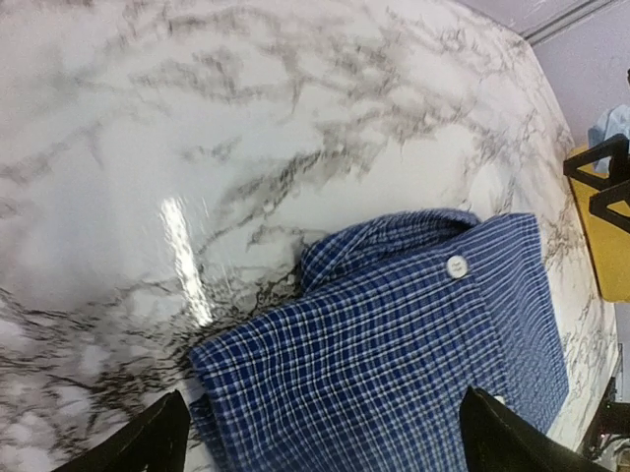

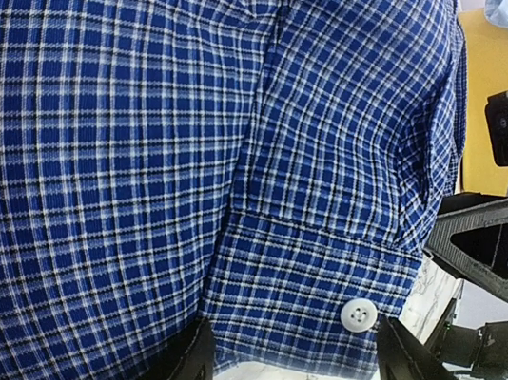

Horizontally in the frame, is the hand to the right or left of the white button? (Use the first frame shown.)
Left.

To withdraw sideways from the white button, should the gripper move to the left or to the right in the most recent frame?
Left.

